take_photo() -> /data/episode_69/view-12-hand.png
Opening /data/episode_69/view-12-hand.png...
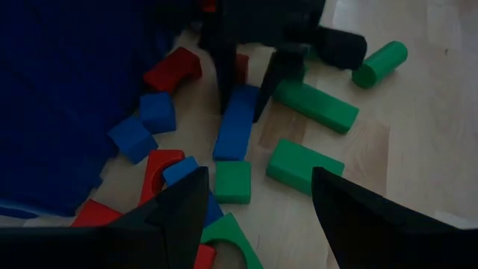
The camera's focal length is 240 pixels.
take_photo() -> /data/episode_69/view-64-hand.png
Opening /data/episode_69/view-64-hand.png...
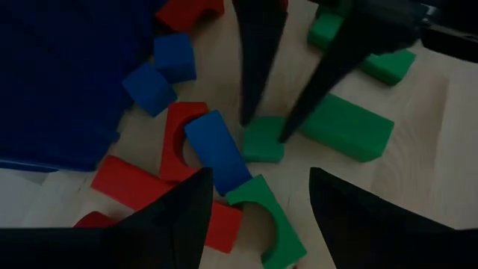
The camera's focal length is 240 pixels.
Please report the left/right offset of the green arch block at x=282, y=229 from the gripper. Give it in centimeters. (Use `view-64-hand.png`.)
right 1.7 cm

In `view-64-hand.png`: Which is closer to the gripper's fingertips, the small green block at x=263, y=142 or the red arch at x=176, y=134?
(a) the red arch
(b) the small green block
b

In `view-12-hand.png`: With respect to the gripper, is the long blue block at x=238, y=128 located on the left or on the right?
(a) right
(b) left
b

